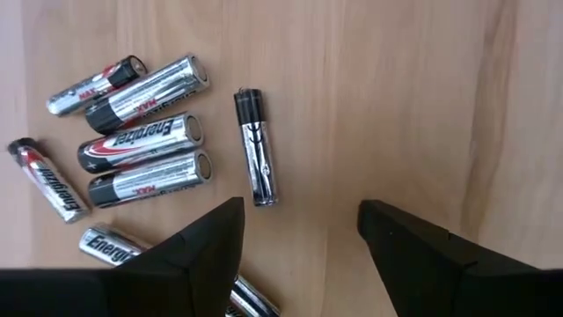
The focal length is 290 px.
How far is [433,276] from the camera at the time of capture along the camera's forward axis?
0.219ft

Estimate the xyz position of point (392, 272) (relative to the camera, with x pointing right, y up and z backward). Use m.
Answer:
(0.033, -0.034, -0.087)

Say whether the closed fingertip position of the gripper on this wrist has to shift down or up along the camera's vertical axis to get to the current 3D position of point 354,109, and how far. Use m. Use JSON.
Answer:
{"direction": "up", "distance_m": 0.037}

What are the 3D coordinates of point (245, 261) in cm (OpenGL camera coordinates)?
(-1.5, -4.0, -11.5)

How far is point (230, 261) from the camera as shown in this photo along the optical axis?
0.086 m

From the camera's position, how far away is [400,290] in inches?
3.25

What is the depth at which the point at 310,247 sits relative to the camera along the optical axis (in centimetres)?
10.9

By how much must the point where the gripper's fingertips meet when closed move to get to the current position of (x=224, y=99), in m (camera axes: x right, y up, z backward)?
(-0.033, 0.043, -0.001)

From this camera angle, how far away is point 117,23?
0.116m

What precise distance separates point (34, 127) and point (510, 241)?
20.0cm

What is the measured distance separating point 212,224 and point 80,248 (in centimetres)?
8.3

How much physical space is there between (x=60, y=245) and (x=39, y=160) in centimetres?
4.2

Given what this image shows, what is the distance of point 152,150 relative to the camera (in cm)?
10.6

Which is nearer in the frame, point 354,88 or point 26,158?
point 354,88

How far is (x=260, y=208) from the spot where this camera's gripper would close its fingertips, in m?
0.019

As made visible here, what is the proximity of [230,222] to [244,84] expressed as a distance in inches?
2.07

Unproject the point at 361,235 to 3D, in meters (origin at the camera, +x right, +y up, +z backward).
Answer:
(0.029, -0.027, -0.106)

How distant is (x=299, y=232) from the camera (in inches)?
4.30

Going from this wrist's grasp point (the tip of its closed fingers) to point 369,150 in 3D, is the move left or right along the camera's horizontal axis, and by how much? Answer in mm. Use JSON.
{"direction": "right", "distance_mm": 20}

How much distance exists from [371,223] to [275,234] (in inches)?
1.44

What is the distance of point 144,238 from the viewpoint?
0.124m

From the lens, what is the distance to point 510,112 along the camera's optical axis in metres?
0.091

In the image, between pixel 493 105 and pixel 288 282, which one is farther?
pixel 288 282
